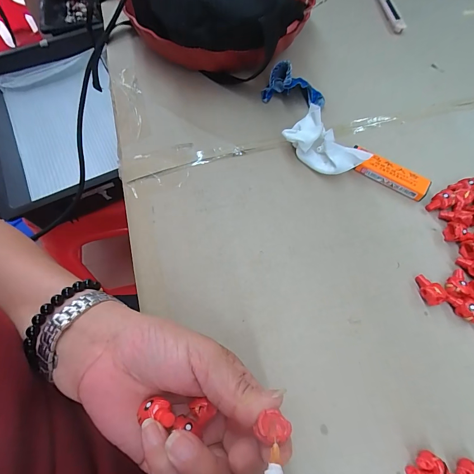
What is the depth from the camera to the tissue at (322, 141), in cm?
30.1
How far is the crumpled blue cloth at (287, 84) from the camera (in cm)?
35.1
